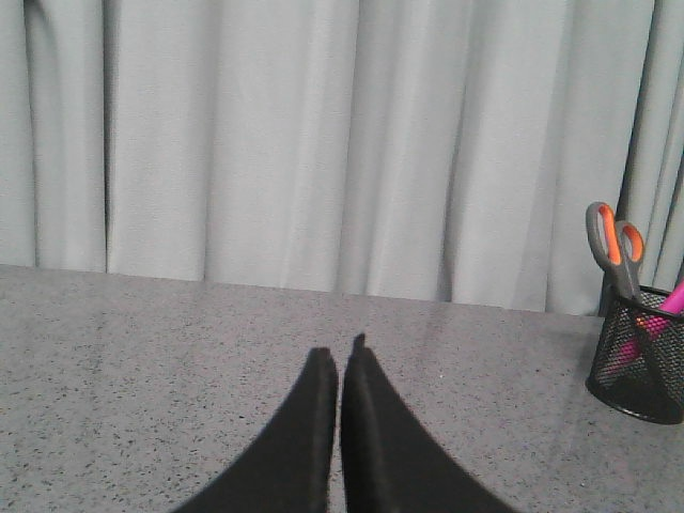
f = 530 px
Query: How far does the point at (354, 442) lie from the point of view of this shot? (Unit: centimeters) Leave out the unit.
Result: 8.7
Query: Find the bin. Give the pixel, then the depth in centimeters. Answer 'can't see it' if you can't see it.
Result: (640, 356), 44.7 cm
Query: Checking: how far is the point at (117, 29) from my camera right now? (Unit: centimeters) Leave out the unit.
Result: 53.7
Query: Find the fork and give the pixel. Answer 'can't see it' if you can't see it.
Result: can't see it
